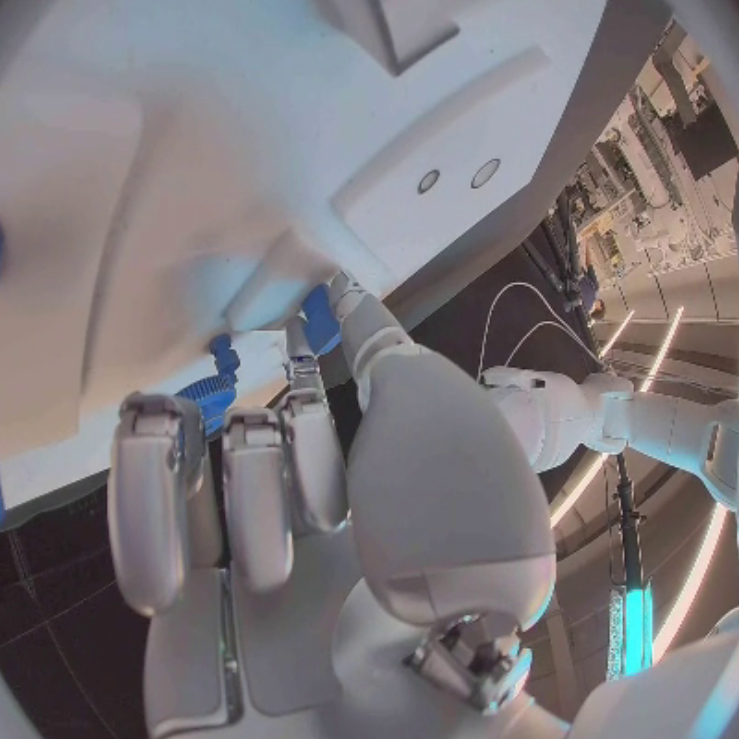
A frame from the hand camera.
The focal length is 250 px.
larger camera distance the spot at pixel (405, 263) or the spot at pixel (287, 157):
The spot at pixel (405, 263)
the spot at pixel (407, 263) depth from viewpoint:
19.3cm
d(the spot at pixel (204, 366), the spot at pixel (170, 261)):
8.4cm
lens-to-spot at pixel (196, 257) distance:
7.0cm
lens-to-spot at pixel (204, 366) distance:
13.2cm
